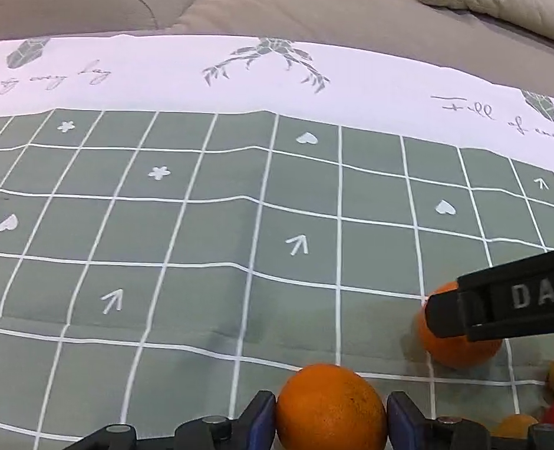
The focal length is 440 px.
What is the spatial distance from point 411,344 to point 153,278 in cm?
13.9

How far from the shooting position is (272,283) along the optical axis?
0.228 meters

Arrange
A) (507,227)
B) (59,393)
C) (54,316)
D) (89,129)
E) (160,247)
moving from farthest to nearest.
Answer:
(89,129)
(507,227)
(160,247)
(54,316)
(59,393)

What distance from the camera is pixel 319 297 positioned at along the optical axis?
22.4 centimetres

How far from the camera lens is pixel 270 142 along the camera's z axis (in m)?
0.306

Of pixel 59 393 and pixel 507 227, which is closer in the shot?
pixel 59 393

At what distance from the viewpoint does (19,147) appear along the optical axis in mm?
301

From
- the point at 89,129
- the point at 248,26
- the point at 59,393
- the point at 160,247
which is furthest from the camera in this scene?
the point at 248,26

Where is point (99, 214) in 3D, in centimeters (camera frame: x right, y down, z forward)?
(-10.9, -1.0, 25.7)

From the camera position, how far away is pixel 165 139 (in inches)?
12.08

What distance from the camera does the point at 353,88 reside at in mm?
372

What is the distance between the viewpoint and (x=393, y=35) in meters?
0.467

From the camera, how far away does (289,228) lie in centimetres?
25.4

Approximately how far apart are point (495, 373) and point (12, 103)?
17.21 inches

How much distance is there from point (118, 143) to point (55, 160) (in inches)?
1.91

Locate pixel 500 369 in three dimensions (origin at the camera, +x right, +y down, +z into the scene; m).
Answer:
(0.116, 0.073, 0.199)

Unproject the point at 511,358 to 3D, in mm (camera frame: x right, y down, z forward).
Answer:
(126, 69, 203)

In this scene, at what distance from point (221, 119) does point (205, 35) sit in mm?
169

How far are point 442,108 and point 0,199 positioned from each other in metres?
0.363

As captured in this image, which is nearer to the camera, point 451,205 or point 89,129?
point 451,205

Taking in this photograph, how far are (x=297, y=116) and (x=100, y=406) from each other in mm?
247

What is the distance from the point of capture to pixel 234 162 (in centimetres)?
29.0

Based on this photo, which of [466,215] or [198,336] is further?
[466,215]
